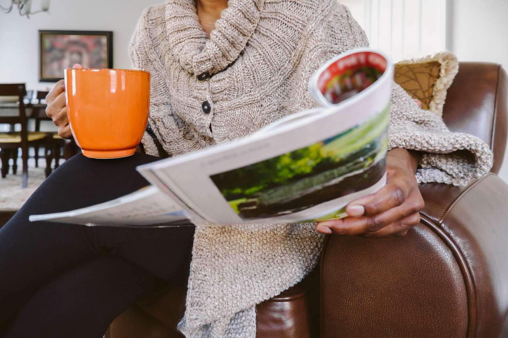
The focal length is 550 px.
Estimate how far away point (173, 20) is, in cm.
94.1
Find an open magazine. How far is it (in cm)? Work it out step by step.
Location: (273, 163)
Opposite edges: (29, 218), (387, 114)
Apparent size = √((387 − 29)² + (218 − 114)²) = 373 px
Real size ≈ 35.3 cm
Distance from the camera = focal length × real size / apparent size = 550 × 35.3 / 373 = 52.1 cm
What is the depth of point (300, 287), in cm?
79.1
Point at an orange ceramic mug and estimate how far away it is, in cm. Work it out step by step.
Location: (107, 109)
Opposite edges: (101, 69), (115, 157)
Apparent size = √((115 − 101)² + (157 − 69)²) = 89 px
Real size ≈ 11.3 cm
Distance from the camera = focal length × real size / apparent size = 550 × 11.3 / 89 = 69.8 cm
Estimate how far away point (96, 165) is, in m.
0.806
